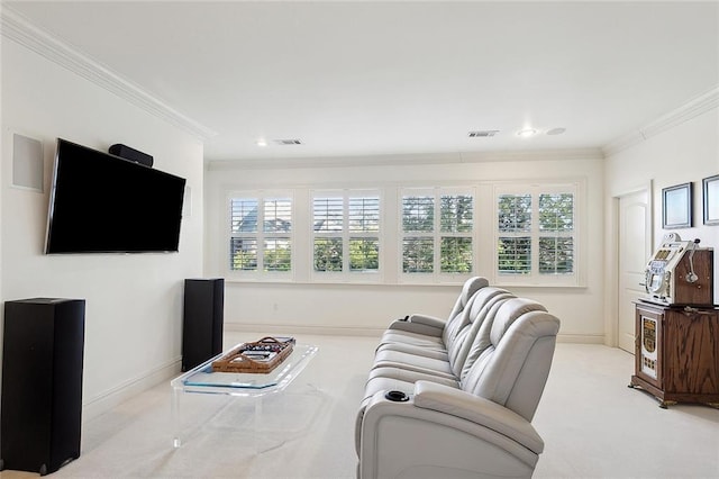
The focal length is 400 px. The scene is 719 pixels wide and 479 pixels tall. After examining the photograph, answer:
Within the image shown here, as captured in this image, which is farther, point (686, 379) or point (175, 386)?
point (686, 379)

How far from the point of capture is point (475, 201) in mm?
5691

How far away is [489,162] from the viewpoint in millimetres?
5641

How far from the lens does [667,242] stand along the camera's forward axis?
12.2 ft

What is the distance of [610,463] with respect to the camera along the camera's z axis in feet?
7.80

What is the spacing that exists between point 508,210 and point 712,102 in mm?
2496

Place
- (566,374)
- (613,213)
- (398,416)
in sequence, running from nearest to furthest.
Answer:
(398,416) < (566,374) < (613,213)

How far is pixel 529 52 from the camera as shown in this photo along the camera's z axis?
2701 mm

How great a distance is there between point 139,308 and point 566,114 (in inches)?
172

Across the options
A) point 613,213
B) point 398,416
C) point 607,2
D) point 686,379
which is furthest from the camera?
point 613,213

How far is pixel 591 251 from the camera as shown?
5418 millimetres

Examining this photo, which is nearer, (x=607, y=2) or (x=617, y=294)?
(x=607, y=2)

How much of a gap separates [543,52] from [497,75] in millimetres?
413

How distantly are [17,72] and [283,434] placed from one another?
281cm

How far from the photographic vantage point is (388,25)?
239 centimetres

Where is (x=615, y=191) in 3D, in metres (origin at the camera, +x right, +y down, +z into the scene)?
(3.23, -0.60, 5.12)

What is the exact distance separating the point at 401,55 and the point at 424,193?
320 cm

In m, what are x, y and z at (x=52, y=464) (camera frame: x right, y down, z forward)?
(-1.70, 1.24, 2.23)

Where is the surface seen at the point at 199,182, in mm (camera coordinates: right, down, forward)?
(-1804, -639, 4555)

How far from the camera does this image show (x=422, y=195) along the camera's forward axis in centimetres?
584

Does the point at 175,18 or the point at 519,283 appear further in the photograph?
the point at 519,283

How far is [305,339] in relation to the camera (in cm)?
561

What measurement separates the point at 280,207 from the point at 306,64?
3.44 m
